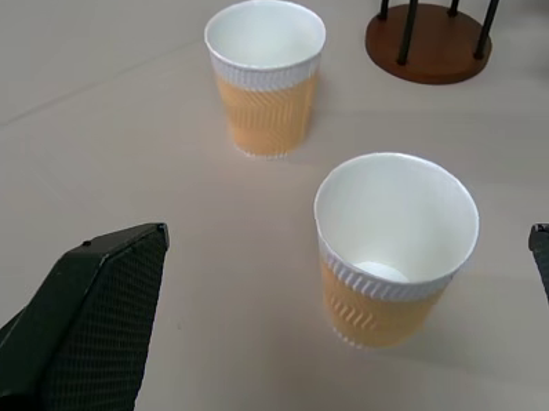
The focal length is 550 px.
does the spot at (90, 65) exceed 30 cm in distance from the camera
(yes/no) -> yes
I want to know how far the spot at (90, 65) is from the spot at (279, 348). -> 29.2 cm
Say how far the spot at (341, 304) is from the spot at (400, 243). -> 5.7 cm
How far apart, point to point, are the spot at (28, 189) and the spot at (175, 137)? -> 10.5 cm
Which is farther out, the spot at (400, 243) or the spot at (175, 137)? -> the spot at (175, 137)
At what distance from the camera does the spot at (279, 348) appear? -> 29.2 cm
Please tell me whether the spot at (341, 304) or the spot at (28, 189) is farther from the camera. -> the spot at (28, 189)
